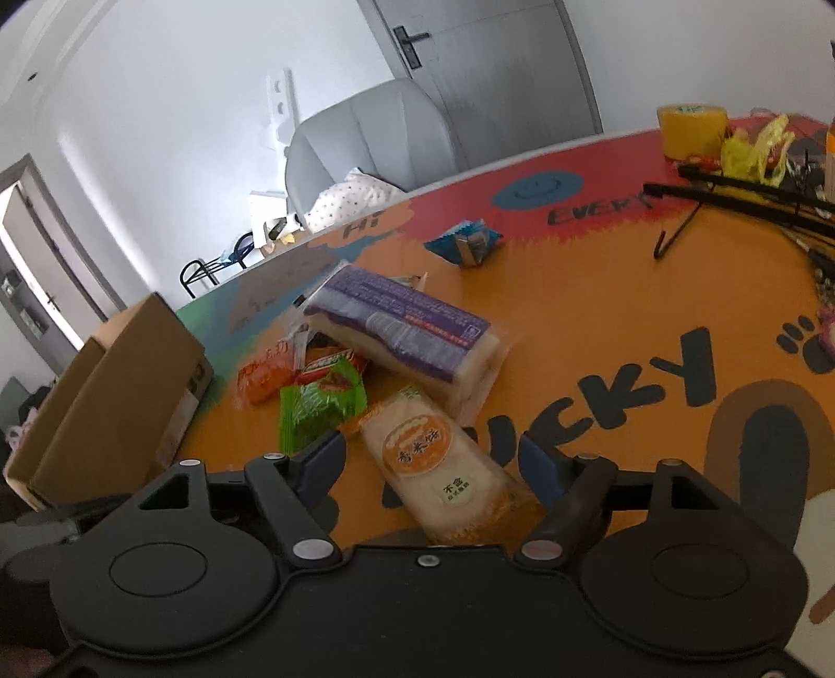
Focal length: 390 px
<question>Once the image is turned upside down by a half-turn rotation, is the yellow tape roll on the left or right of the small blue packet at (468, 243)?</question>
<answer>Left.</answer>
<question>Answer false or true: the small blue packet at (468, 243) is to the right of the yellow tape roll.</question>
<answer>False.</answer>
